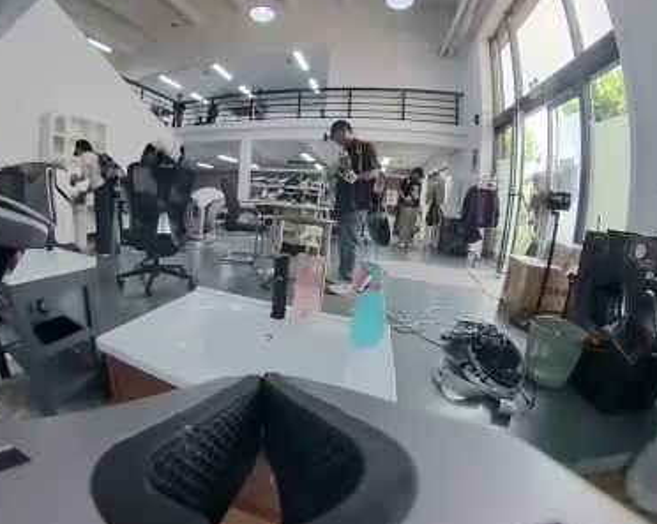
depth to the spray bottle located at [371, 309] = 2.3 ft
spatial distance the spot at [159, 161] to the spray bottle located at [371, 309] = 5.8 ft
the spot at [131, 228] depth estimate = 5.4 ft
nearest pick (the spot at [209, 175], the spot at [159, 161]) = the spot at [159, 161]
